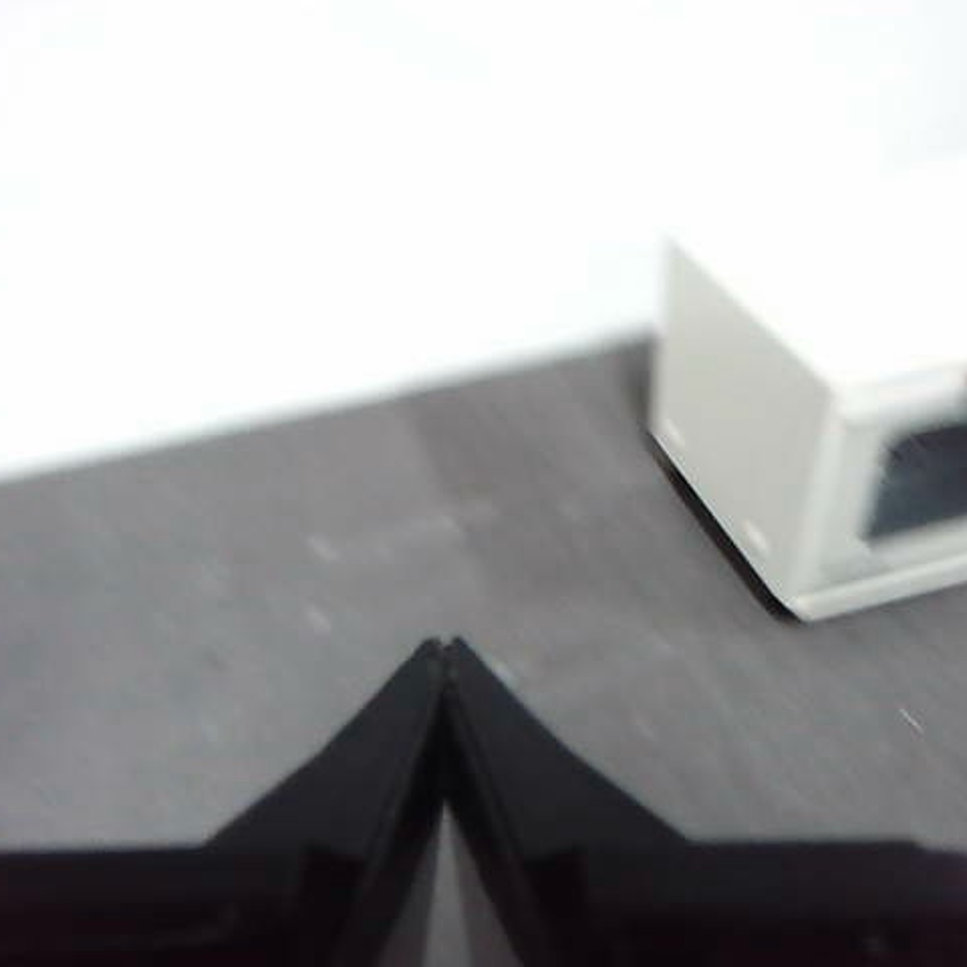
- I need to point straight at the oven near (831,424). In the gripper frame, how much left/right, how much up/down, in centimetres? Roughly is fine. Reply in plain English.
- Go 21 cm right and 7 cm down.
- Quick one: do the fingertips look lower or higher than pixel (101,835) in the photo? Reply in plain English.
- In the photo, the fingertips appear higher than pixel (101,835).
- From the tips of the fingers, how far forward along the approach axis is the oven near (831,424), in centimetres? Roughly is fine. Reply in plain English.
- Close to 37 cm.
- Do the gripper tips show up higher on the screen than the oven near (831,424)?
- No.
